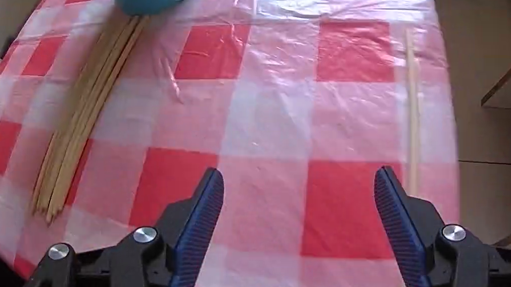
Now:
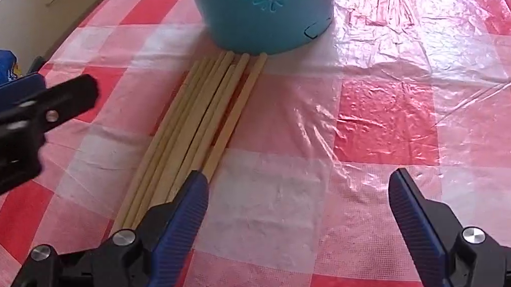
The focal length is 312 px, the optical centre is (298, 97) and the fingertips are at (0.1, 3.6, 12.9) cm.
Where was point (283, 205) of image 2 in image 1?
[140, 107]
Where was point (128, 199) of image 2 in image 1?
[63, 118]
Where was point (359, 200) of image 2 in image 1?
[180, 102]
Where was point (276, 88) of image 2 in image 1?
[150, 37]
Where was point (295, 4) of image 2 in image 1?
out of view
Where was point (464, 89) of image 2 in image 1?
[277, 25]
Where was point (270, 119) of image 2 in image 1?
[142, 57]
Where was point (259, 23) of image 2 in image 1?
out of view
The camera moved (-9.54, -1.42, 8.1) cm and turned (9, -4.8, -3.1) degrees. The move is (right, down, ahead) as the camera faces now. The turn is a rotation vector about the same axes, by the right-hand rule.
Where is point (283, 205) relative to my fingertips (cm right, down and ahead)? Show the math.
Same point in image 1: (140, 107)
Lens distortion: too large to triangulate
Estimated depth ≈ 13.9 cm
Right of the camera ≈ -0.7 cm
Down from the camera ≈ 5.0 cm
From the fingertips = (right, down, depth) − fingertips = (-0.7, 5.0, 13.9) − (0.1, 3.6, 12.9) = (-0.8, 1.4, 1.0) cm
Between the fingers? maybe
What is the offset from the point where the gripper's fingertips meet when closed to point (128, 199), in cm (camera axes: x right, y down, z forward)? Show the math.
Same point in image 1: (63, 118)
Lens distortion: too large to triangulate
Estimated depth ≈ 14.5 cm
Right of the camera ≈ -9.3 cm
Down from the camera ≈ 5.6 cm
From the fingertips = (right, down, depth) − fingertips = (-9.3, 5.6, 14.5) − (0.1, 3.6, 12.9) = (-9.4, 2.0, 1.6) cm
Between the fingers? no
